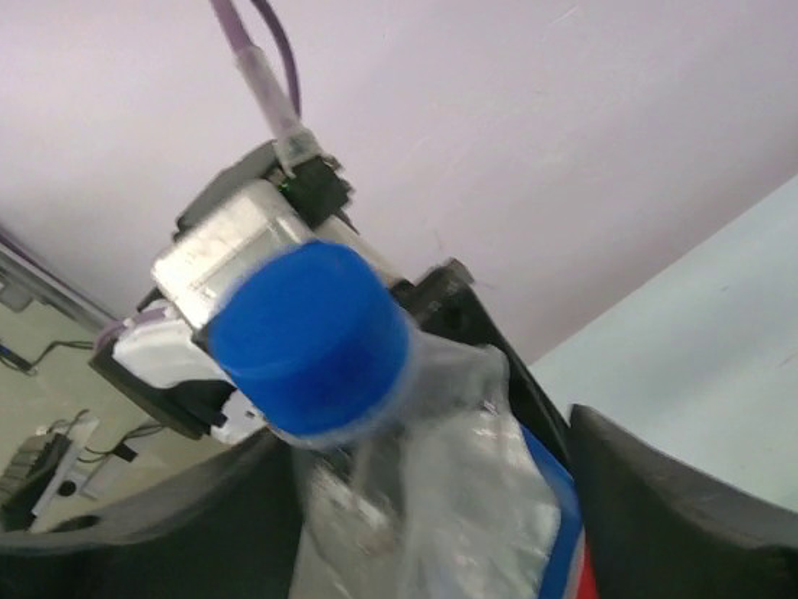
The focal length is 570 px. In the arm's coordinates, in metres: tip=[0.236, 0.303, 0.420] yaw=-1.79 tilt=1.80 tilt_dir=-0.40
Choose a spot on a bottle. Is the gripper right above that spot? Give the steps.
Bottle: at (444, 520)
Going straight down, the gripper lands: below the image
Error right in the image ≈ -0.001 m
Error up in the image ≈ -0.033 m (as if seen from straight overhead; perspective puts the point's pixel above the landing spot)
Image right, in the arm's axes = (cos(yaw), sin(yaw)) = (cos(-1.79), sin(-1.79)) = (-0.217, -0.976)
Image up, in the arm's axes = (-sin(yaw), cos(yaw)) = (0.976, -0.217)
Move = error right · image right + error up · image up = -0.001 · (-0.217, -0.976) + (-0.033) · (0.976, -0.217) = (-0.032, 0.008) m
Target = tip + move = (0.236, 0.303) + (-0.032, 0.008) = (0.204, 0.311) m
Distance to move = √((-0.032)² + 0.008²) = 0.033 m
Lined up (within 0.02 m)? 0.033 ≥ 0.02, so no
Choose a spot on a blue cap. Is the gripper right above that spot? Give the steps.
Blue cap: at (310, 336)
Going straight down, the gripper lands: below the image
Error right in the image ≈ 0.014 m
Error up in the image ≈ -0.039 m (as if seen from straight overhead; perspective puts the point's pixel above the landing spot)
Image right, in the arm's axes = (cos(yaw), sin(yaw)) = (cos(-1.79), sin(-1.79)) = (-0.217, -0.976)
Image up, in the arm's axes = (-sin(yaw), cos(yaw)) = (0.976, -0.217)
Move = error right · image right + error up · image up = 0.014 · (-0.217, -0.976) + (-0.039) · (0.976, -0.217) = (-0.041, -0.005) m
Target = tip + move = (0.236, 0.303) + (-0.041, -0.005) = (0.195, 0.298) m
Distance to move = √((-0.041)² + (-0.005)²) = 0.041 m
Lined up (within 0.02 m)? 0.041 ≥ 0.02, so no
